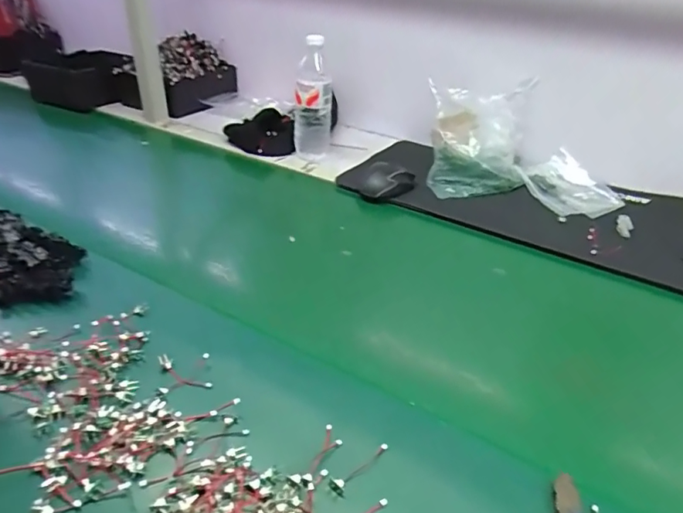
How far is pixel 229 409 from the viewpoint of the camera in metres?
0.459

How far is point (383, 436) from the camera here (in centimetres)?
44.7

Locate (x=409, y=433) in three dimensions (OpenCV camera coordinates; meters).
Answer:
(0.061, 0.161, 0.450)

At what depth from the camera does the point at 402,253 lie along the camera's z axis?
75.1 centimetres

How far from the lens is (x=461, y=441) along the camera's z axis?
1.467 ft

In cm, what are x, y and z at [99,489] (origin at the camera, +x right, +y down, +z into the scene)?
(-19.4, 18.7, 39.7)

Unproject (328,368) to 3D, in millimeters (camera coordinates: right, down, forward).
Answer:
(-13, 118, 521)

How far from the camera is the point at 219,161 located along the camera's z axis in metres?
1.088

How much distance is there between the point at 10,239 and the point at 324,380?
0.449 meters

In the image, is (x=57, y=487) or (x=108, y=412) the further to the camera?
(x=108, y=412)

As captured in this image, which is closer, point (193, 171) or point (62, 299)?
point (62, 299)

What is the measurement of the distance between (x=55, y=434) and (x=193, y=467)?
13.1 cm

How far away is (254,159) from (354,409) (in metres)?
0.681

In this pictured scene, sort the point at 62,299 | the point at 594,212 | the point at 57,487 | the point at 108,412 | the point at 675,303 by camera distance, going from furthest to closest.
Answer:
the point at 594,212 → the point at 675,303 → the point at 62,299 → the point at 108,412 → the point at 57,487

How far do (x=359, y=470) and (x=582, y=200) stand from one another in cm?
71.0

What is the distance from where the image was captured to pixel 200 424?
0.449 m

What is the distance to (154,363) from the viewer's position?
50.9 cm

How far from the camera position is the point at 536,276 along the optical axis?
29.41 inches

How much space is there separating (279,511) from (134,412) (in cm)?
17.0

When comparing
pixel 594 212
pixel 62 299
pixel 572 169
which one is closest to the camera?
pixel 62 299

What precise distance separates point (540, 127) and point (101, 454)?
36.43 inches

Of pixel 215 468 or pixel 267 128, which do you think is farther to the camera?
pixel 267 128

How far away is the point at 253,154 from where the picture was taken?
1011 millimetres
